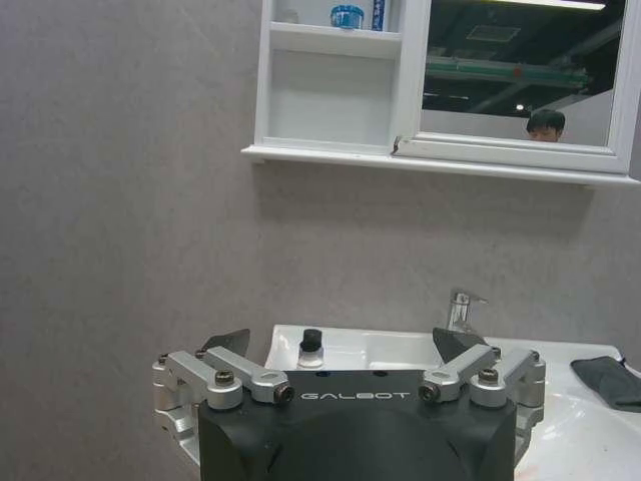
<question>Nearer to camera: the black-capped bottle at 311,348, or the point at 559,449? Tell me briefly.</question>
<answer>The black-capped bottle at 311,348, it seems.</answer>
<question>Given 60 cm, is the point at 130,387 nearer the camera than that? True or false?</question>
<answer>False.</answer>
<question>What's the z-distance of the point at 515,14 from the camera? Give it in cm. Tell me briefly.</question>
<answer>The camera is 77.5 cm from the point at 515,14.</answer>
<question>In three-dimensional space, how far apart are the black-capped bottle at 311,348 and the point at 97,252? Give it in cm. Tell me briefly.</question>
<answer>It's about 61.3 cm.</answer>
